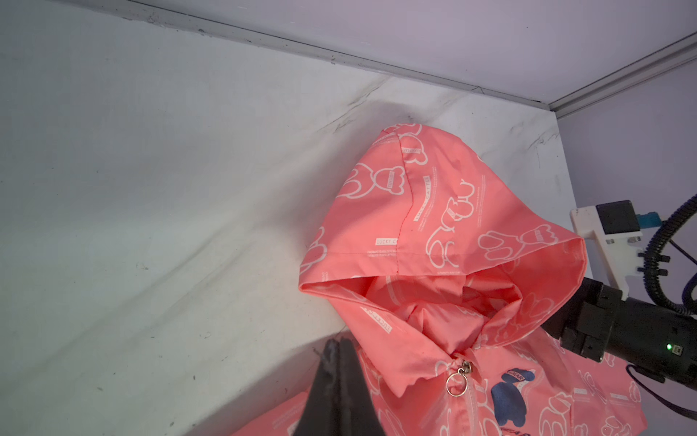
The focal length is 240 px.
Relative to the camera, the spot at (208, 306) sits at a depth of 18cm.
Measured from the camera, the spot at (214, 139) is 20cm away.
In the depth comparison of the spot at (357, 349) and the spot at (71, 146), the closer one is the spot at (71, 146).
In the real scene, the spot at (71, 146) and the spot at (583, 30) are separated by 55cm, point to point.
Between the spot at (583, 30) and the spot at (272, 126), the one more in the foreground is the spot at (272, 126).
